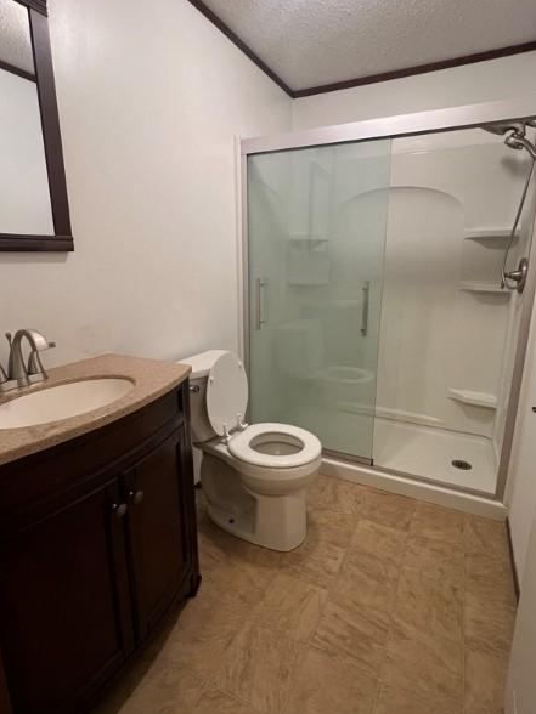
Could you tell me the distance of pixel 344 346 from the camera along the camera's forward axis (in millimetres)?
2291

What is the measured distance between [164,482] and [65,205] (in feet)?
3.23

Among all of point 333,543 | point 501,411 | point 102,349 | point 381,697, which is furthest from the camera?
point 501,411

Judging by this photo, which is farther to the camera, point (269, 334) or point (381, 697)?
point (269, 334)

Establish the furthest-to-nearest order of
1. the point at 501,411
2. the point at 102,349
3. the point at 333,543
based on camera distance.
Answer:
the point at 501,411
the point at 333,543
the point at 102,349

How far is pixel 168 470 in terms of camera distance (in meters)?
1.21

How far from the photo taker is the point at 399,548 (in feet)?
5.60

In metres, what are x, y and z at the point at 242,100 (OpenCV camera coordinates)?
(-0.14, -1.48, 2.03)

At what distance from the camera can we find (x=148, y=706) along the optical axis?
117 cm

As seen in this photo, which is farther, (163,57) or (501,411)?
(501,411)

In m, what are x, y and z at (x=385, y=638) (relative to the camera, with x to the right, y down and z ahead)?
(0.42, 0.98, 1.33)

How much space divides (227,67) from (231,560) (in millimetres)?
2448

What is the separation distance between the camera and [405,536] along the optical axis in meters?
1.78

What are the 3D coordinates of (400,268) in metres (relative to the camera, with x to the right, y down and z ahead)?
(0.98, -0.66, 2.63)

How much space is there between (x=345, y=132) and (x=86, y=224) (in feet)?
4.48

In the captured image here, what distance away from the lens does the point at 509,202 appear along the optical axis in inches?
86.0

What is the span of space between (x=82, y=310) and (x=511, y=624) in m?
1.94

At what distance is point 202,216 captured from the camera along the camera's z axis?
6.16 ft

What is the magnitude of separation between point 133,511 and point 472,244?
2488 millimetres

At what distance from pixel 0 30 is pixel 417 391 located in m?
2.84

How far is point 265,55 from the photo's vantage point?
80.7 inches

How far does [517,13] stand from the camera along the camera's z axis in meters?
1.64

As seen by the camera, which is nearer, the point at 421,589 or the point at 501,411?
the point at 421,589
